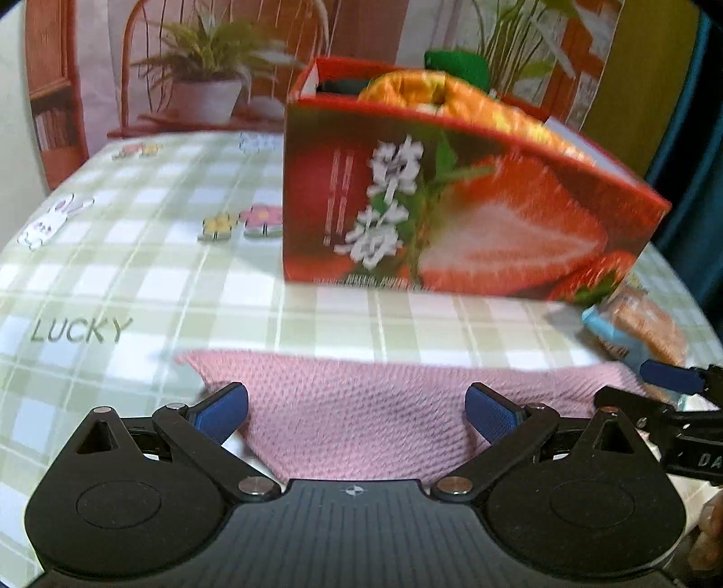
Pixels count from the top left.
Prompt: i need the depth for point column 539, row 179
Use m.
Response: 0.174 meters

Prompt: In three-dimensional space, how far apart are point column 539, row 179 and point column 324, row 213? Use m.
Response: 0.134 meters

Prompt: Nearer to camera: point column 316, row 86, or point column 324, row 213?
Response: Point column 324, row 213

